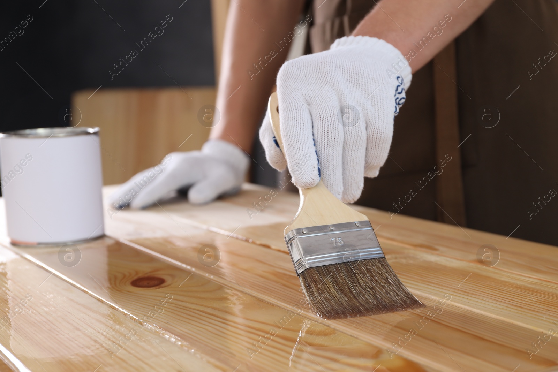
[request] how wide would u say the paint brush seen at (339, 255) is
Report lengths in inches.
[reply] 2.5 inches
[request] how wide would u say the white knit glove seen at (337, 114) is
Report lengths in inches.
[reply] 4.2 inches
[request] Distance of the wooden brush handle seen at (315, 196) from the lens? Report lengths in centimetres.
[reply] 63.1 centimetres
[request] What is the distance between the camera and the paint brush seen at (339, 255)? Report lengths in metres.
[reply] 0.600 metres
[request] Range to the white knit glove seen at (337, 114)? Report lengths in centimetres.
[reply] 65.6 centimetres
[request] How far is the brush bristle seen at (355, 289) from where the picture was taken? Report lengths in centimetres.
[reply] 58.1 centimetres
